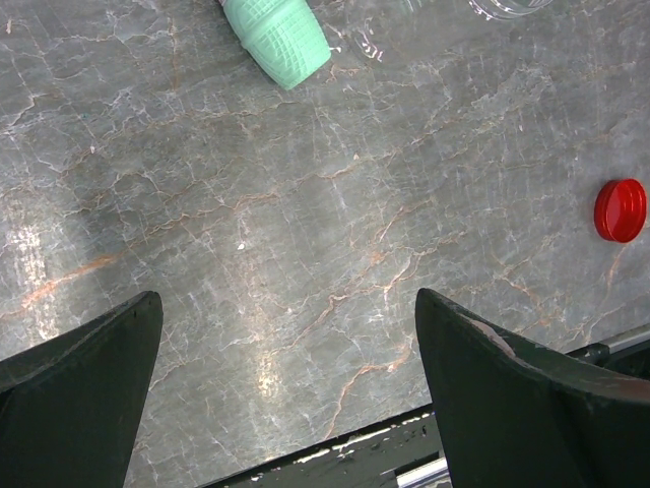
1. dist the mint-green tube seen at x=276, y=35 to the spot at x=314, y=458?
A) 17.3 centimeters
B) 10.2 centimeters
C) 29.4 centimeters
C
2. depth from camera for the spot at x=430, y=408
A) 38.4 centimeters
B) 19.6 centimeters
A
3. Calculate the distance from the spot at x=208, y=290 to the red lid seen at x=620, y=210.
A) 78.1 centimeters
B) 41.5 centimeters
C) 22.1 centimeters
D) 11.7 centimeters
B
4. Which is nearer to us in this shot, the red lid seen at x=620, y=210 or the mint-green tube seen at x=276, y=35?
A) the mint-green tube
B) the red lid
A
